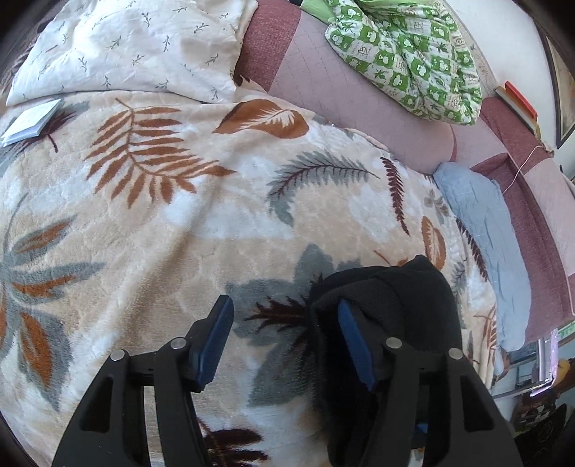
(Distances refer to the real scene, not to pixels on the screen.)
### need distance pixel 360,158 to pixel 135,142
It comes to 36.1 cm.

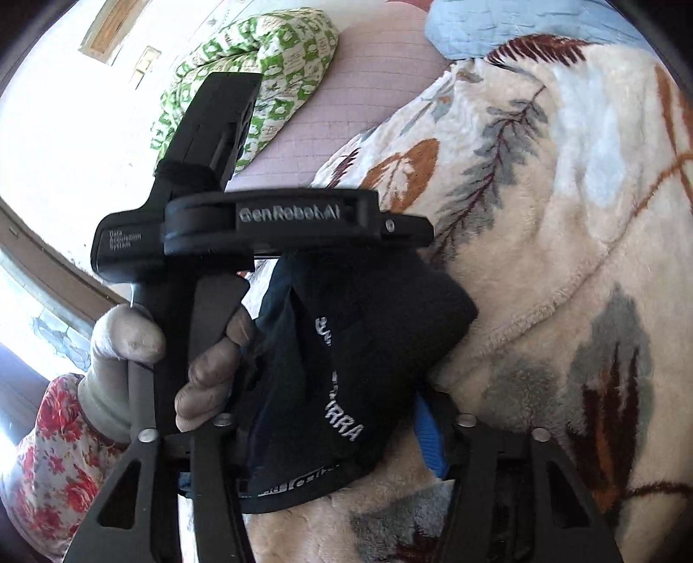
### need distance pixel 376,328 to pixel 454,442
It comes to 4.8 cm.

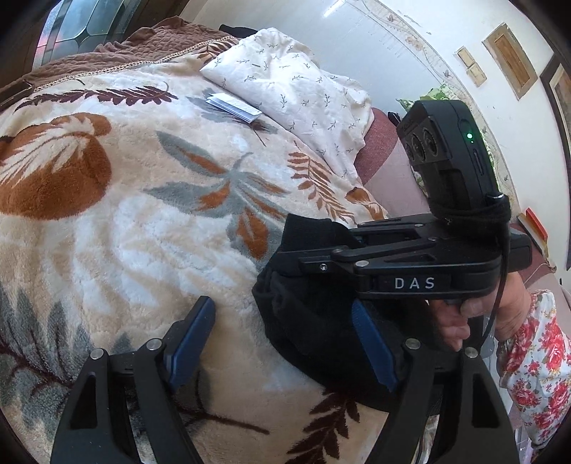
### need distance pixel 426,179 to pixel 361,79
It comes to 75.5 cm.

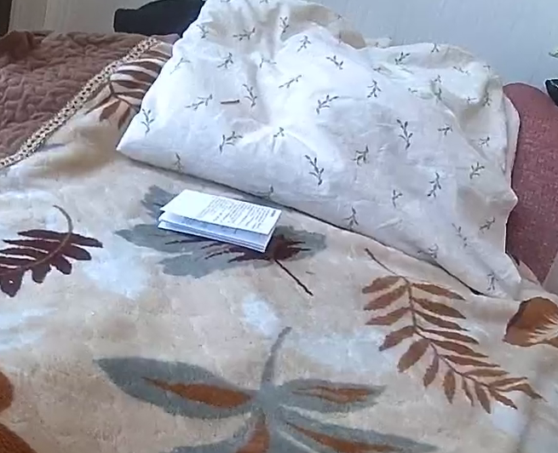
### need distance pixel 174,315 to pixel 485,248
It comes to 31.1 cm.

